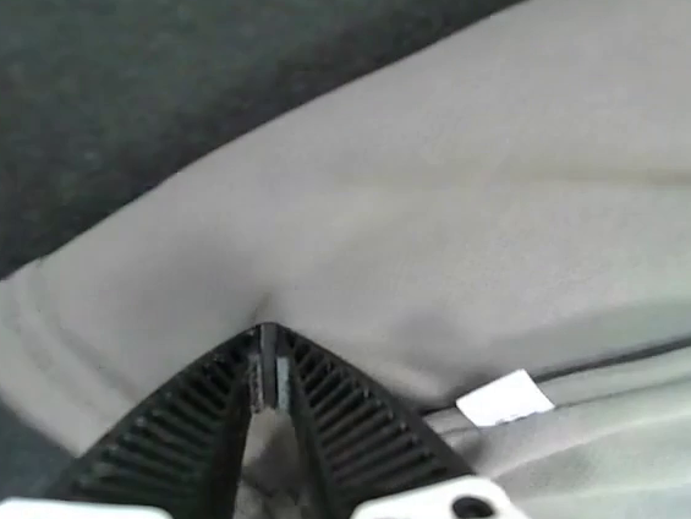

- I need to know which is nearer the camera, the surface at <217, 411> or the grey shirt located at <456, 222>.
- the surface at <217, 411>
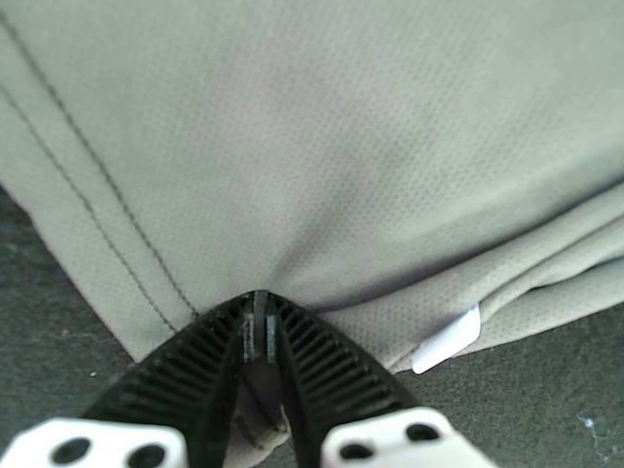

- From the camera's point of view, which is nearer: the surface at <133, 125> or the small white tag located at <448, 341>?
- the surface at <133, 125>
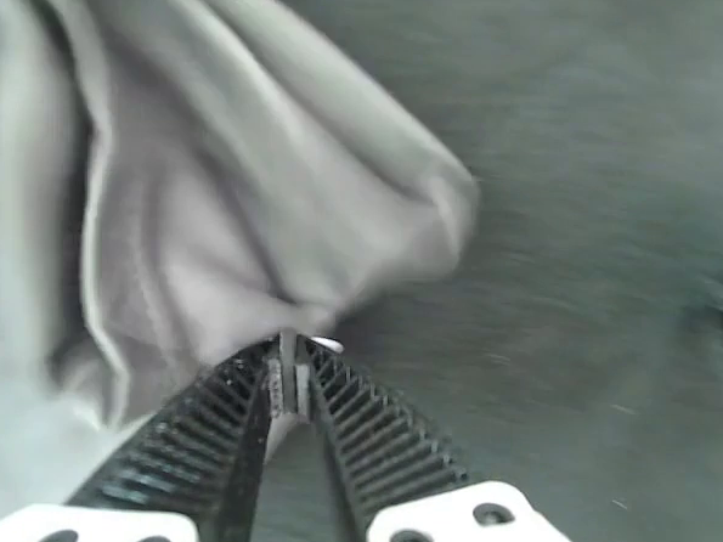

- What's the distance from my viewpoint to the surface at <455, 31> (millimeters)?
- around 127 mm
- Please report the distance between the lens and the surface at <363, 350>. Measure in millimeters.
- around 163 mm
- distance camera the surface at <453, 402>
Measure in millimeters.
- around 164 mm
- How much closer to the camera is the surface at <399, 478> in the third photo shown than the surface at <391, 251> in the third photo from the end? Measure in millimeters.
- 47 mm
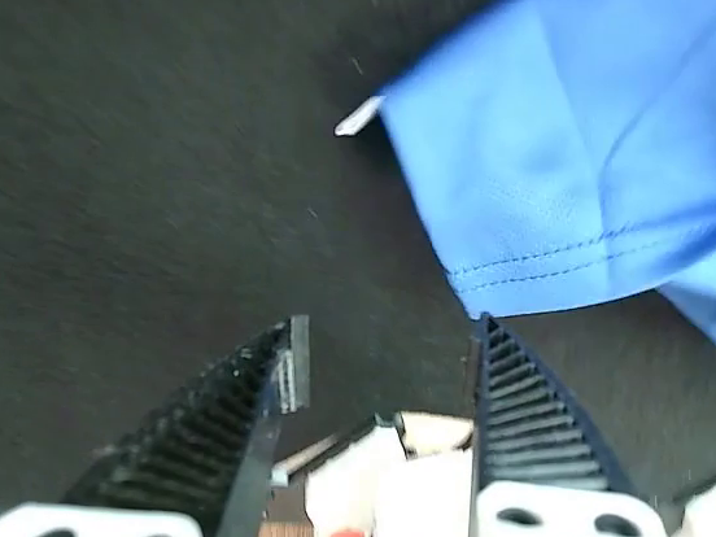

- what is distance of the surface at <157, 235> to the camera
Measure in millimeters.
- around 235 mm
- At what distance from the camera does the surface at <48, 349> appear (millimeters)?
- around 261 mm
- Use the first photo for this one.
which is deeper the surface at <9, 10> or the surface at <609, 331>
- the surface at <609, 331>
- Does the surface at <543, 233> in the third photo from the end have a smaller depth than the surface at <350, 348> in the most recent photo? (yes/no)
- yes
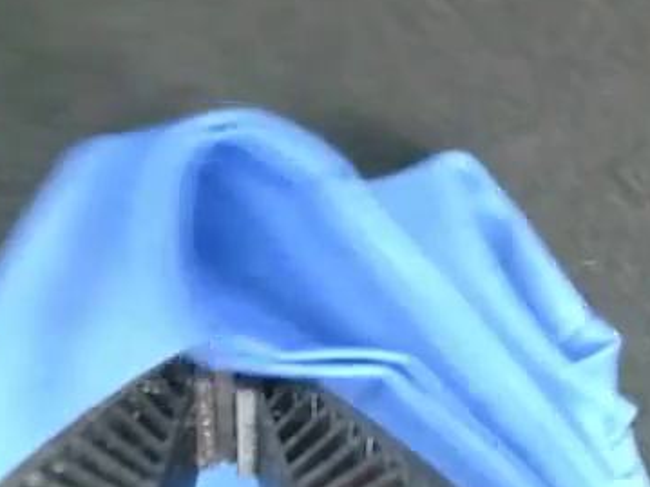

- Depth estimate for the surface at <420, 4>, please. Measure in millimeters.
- around 136 mm
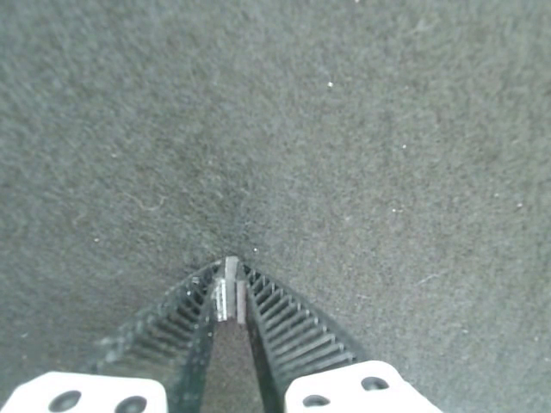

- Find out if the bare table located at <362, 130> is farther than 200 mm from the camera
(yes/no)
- no
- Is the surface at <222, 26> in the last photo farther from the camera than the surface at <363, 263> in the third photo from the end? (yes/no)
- no
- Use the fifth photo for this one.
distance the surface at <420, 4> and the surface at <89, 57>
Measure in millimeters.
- around 57 mm
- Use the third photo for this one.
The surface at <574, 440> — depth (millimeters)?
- around 160 mm
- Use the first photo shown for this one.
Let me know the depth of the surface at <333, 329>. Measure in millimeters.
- around 146 mm
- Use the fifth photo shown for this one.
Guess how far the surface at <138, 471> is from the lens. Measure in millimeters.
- around 98 mm
